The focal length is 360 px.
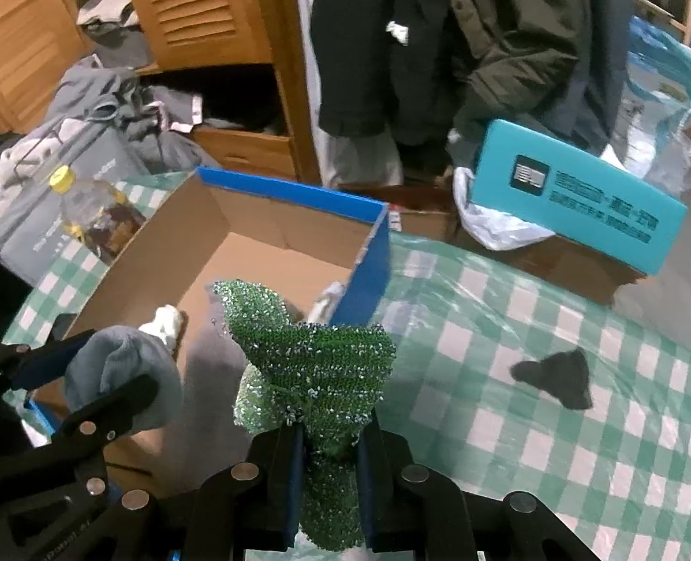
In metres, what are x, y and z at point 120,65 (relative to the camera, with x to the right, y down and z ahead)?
(-0.696, -0.713, 0.814)

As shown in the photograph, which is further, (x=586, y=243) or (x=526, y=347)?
(x=586, y=243)

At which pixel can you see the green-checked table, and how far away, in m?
[604, 463], 0.257 m

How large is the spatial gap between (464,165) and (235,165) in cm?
64.9

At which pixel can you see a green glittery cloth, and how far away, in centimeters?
[316, 376], 9.9 centimeters

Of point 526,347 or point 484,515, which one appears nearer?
point 484,515

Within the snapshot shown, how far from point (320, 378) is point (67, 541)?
99 mm

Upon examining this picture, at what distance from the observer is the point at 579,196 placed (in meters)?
0.42

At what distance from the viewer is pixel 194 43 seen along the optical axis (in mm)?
643

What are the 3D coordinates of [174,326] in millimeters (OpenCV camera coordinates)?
(-183, 46, 348)

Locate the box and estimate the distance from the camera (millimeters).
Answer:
[252, 249], 428 millimeters

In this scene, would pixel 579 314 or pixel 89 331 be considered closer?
pixel 89 331

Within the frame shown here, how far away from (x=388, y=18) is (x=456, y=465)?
59.0 centimetres

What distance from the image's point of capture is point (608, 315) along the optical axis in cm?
32.2

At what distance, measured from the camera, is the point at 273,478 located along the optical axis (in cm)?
7.3

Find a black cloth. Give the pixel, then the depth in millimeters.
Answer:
(558,376), 288 millimeters

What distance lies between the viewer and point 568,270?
0.53 metres

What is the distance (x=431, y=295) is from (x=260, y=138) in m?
0.69

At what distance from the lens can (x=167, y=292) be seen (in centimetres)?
37.3

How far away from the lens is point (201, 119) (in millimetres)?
894

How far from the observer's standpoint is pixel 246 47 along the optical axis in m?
0.62
